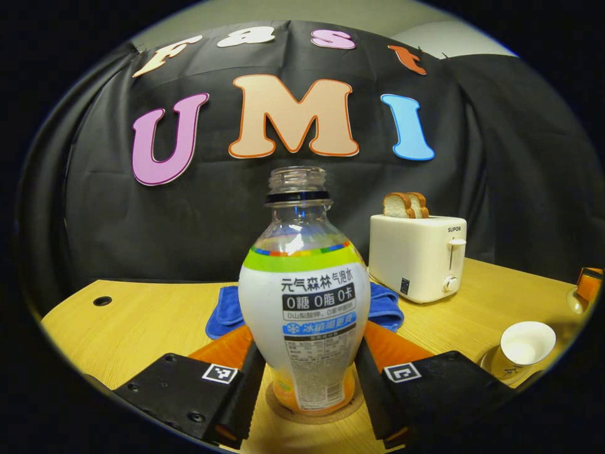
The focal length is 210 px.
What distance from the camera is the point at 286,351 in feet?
0.27

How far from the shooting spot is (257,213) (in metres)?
0.57

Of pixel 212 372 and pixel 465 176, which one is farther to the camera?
pixel 465 176

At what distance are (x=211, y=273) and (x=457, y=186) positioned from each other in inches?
38.29

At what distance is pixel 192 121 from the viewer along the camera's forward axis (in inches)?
18.84

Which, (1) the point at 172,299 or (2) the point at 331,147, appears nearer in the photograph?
(1) the point at 172,299

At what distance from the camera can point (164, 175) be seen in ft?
1.66

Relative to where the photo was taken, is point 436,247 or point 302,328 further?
point 436,247

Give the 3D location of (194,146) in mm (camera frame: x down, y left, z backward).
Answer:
(-273, 325, -499)

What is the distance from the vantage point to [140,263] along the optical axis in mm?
508

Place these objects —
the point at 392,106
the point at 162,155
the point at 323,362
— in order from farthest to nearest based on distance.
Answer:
the point at 392,106 → the point at 162,155 → the point at 323,362

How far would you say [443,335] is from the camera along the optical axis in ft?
0.67

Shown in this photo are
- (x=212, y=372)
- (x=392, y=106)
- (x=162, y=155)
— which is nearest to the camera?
(x=212, y=372)

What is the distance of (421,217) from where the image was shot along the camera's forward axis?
0.36 meters

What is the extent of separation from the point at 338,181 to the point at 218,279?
1.679 feet

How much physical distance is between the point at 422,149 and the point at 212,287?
84.3 centimetres

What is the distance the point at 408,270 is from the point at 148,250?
0.73 metres

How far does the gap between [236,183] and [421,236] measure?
0.49m

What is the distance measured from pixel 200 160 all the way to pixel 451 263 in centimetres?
69.0

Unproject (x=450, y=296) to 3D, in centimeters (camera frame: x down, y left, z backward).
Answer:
(16.5, -31.0, -31.6)

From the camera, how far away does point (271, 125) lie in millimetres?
513

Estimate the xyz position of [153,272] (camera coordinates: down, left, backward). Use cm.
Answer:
(16.6, 50.3, -52.8)

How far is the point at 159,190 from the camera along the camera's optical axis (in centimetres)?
51.1
